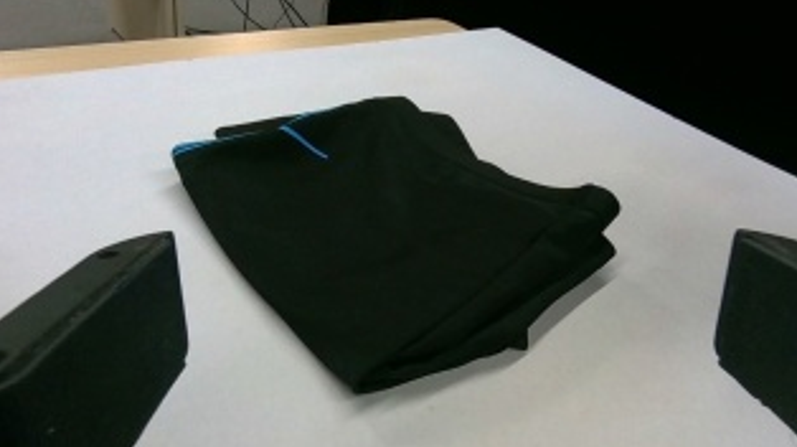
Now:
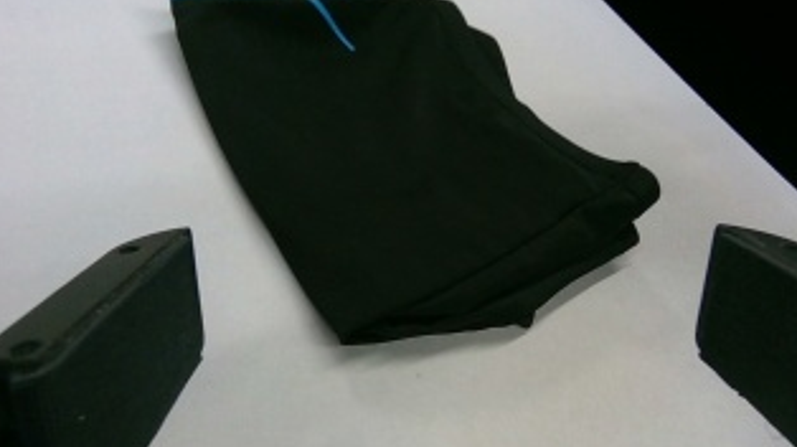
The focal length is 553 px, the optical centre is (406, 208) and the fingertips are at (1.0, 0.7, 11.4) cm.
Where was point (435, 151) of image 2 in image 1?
[410, 220]
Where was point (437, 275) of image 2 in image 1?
[426, 318]
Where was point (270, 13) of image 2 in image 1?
[251, 148]
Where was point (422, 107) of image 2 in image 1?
[393, 188]
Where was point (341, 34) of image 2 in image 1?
[313, 148]
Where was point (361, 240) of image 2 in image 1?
[357, 306]
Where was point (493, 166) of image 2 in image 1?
[462, 219]
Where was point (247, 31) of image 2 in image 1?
[236, 166]
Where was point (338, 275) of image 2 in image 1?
[342, 338]
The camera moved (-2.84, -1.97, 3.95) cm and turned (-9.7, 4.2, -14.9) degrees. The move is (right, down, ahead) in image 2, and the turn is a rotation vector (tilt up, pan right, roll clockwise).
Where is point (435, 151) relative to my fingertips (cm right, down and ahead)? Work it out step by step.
Match in image 1: (410, 220)
Lens distortion: small
With the camera's turn undone = (410, 220) rotated by (9.7, -4.2, 14.9) degrees = (379, 122)
Shift in x = 379 - 435 = -56 px
Pixels from centre = 379 - 406 = -27 px
Depth = (focal length × move right - pixels from centre × move ahead) / shift = (553 × (-2.84) - (-27) × 3.95) / (-56) = (-1570.52 - (-106.65)) / (-56) = -1463.87 / (-56) = 26.1 cm
Right of the camera = (x - centre x) × depth / focal length = (435 - 406) × 26.1 / 553 = 1.4 cm
Down from the camera = (y - centre y) × depth / focal length = (151 - 208) × 26.1 / 553 = -2.7 cm
Offset = (right, down, depth) - fingertips = (1.4, -2.7, 26.1) - (1.0, 0.7, 11.4) = (0.4, -3.4, 14.7) cm
Between the fingers? no
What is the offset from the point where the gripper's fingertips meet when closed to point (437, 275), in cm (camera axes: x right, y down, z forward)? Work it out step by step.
Match in image 1: (426, 318)
Lens distortion: small
With the camera's turn undone = (426, 318) rotated by (9.7, -4.2, 14.9) degrees = (369, 220)
Shift in x = 369 - 437 = -68 px
Pixels from centre = 369 - 406 = -37 px
Depth = (focal length × move right - pixels from centre × move ahead) / shift = (553 × (-2.84) - (-37) × 3.95) / (-68) = (-1570.52 - (-146.15)) / (-68) = -1424.37 / (-68) = 20.9 cm
Right of the camera = (x - centre x) × depth / focal length = (437 - 406) × 20.9 / 553 = 1.2 cm
Down from the camera = (y - centre y) × depth / focal length = (275 - 208) × 20.9 / 553 = 2.5 cm
Offset = (right, down, depth) - fingertips = (1.2, 2.5, 20.9) - (1.0, 0.7, 11.4) = (0.2, 1.8, 9.5) cm
Between the fingers? no
